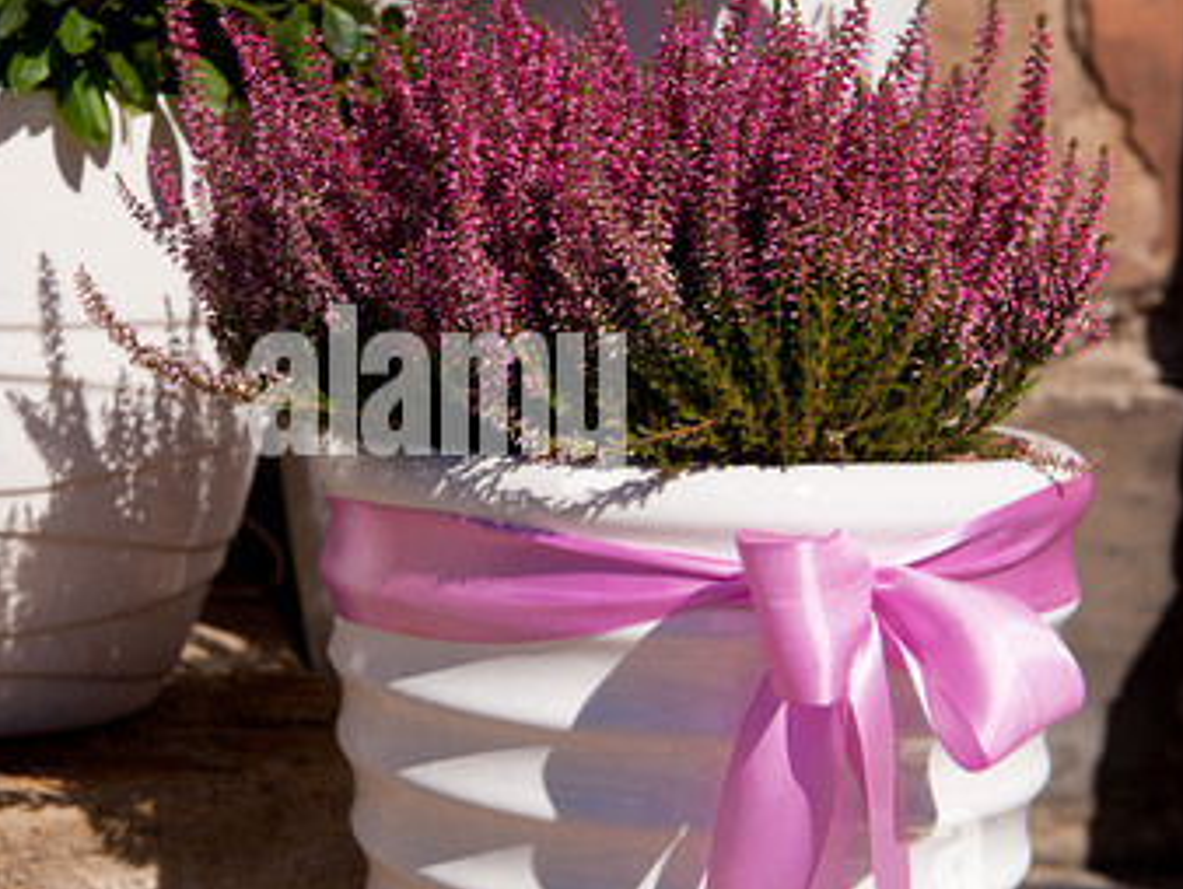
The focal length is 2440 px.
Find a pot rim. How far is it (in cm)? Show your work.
Position in the image: (708, 491)
Opposite edges: (323, 484), (1072, 477)
Size in pixels = √((1072 - 323)² + (484 - 477)²) = 749 px
True size ≈ 19.4 cm
Depth = focal length × true size / size in pixels = 2440 × 19.4 / 749 = 63.2 cm
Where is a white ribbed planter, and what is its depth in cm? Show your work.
Position in the image: (638, 712)
Opposite edges: (344, 740), (1072, 607)
Size in pixels = √((1072 - 344)² + (740 - 607)²) = 740 px
True size ≈ 19.6 cm
Depth = focal length × true size / size in pixels = 2440 × 19.6 / 740 = 64.6 cm
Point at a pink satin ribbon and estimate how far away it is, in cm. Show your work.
Position in the image: (806, 656)
Opposite edges: (323, 572), (1072, 712)
Size in pixels = √((1072 - 323)² + (712 - 572)²) = 762 px
True size ≈ 19.6 cm
Depth = focal length × true size / size in pixels = 2440 × 19.6 / 762 = 62.8 cm
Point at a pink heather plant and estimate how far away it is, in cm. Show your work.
Position in the image: (663, 218)
Opposite edges: (173, 176), (1104, 260)
Size in pixels = √((1104 - 173)² + (260 - 176)²) = 935 px
True size ≈ 25.2 cm
Depth = focal length × true size / size in pixels = 2440 × 25.2 / 935 = 65.8 cm
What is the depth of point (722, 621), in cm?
62.8
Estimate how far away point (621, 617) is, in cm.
63.0
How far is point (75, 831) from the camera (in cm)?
79.0
